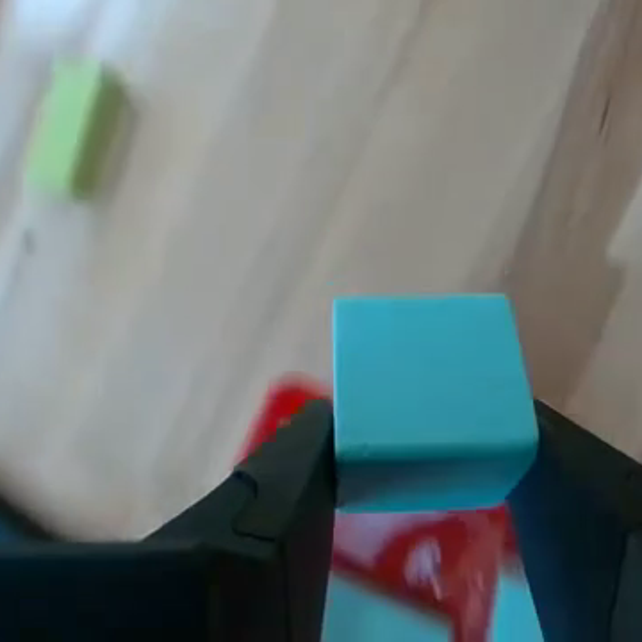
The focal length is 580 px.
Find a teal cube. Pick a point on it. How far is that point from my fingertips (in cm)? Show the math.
Where the fingertips would meet: at (419, 427), depth ≈ 11.0 cm
Teal cube: at (432, 396), depth ≈ 8.9 cm
Forward = object depth − fingertip depth = 8.9 − 11.0 = -2.1 cm
Right of the fingertips ≈ 0.0 cm
Down from the fingertips ≈ -0.8 cm
Distance = √(forward² + right² + down²) = √((-2.1)² + 0.0² + (-0.8)²) = 2.2 cm
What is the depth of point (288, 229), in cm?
25.7
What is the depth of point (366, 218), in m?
0.248
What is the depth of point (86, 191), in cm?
28.5
